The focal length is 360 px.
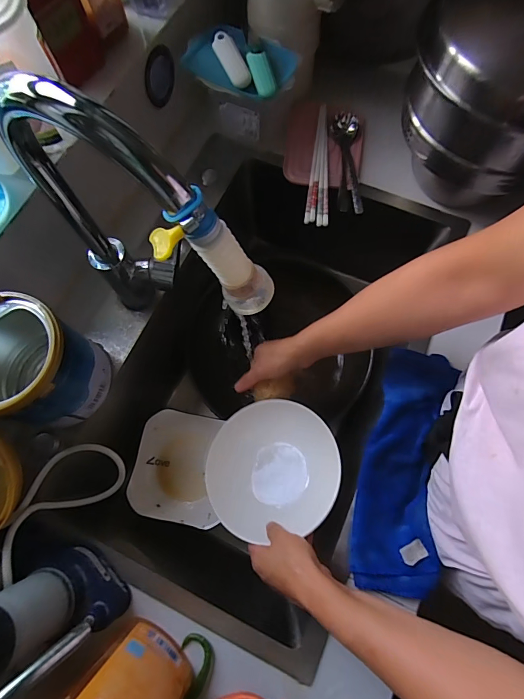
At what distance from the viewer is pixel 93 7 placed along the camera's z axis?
0.447 m

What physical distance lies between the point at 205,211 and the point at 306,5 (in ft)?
1.625

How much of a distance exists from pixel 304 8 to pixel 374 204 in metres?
0.291

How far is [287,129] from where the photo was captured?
0.620 meters

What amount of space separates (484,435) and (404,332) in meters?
0.122

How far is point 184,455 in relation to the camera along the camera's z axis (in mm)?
591

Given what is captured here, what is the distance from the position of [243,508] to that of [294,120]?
0.627 meters

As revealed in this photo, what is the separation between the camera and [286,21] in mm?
540

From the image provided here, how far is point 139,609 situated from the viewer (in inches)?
16.21

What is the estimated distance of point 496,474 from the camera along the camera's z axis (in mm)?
289

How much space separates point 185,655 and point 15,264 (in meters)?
0.516

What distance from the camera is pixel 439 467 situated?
0.397 metres

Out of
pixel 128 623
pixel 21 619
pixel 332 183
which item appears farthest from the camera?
pixel 332 183

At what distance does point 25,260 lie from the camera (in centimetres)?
48.5

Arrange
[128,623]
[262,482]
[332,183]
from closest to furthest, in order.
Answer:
[128,623], [262,482], [332,183]

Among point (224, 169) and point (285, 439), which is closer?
point (285, 439)

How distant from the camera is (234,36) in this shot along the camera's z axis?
1.725 feet

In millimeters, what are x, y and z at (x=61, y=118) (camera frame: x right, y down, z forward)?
(-114, -131, 207)

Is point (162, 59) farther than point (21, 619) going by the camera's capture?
Yes

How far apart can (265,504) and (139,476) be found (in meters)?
0.218

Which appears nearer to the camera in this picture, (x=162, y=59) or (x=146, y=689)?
(x=146, y=689)

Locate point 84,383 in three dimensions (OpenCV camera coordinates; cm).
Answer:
(-22.1, 4.2, 45.2)

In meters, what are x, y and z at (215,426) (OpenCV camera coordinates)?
(-0.076, 0.126, 0.596)
